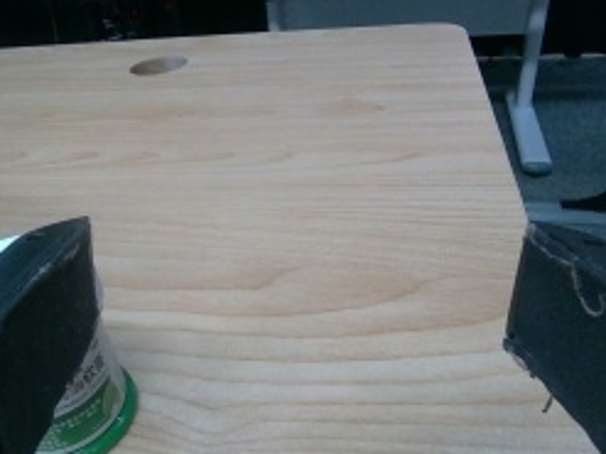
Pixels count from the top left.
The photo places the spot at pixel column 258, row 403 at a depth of 15.8 cm.
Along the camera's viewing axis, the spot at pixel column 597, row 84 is 193.2 cm out.
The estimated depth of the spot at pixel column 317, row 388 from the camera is 16.2 cm.
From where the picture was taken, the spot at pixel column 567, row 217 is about 130.0 cm away.
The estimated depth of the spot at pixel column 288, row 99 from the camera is 35.6 cm.
